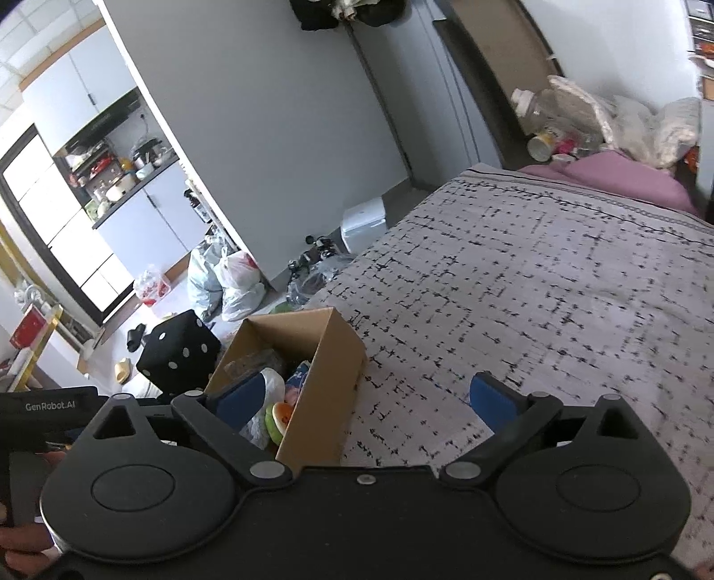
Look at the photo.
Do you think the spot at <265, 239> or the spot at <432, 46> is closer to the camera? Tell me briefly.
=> The spot at <432, 46> is in front.
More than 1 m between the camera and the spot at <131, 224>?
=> yep
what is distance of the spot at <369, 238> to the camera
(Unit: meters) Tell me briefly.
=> 1.37 m from the camera.
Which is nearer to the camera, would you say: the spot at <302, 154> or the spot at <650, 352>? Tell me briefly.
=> The spot at <650, 352> is in front.
